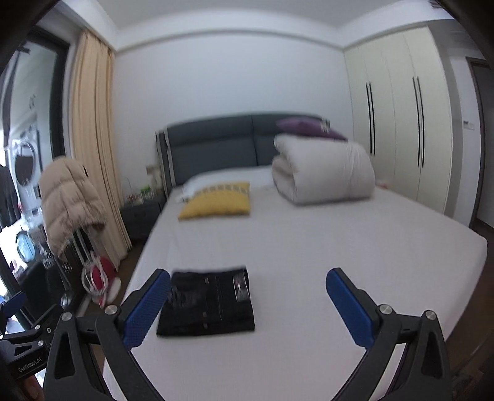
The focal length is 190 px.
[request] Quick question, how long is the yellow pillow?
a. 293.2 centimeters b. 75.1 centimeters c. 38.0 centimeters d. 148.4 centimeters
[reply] c
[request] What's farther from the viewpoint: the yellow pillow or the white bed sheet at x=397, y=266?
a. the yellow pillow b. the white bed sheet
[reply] a
